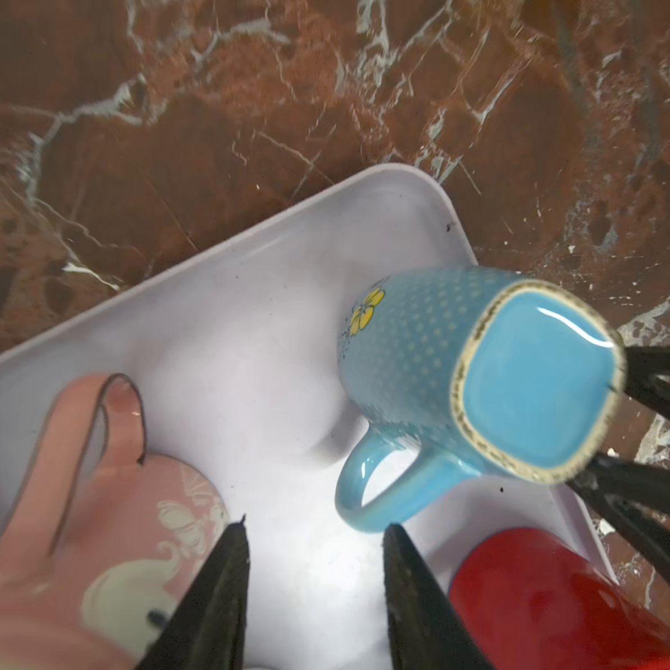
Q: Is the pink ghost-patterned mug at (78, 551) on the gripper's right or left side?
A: That's left.
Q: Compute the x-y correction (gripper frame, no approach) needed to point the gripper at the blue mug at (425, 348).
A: The gripper should go 33 mm right and 32 mm up.
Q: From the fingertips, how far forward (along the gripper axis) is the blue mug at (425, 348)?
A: It's 40 mm.
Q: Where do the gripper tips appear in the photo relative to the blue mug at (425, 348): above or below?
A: The gripper tips appear below the blue mug at (425, 348) in the photo.
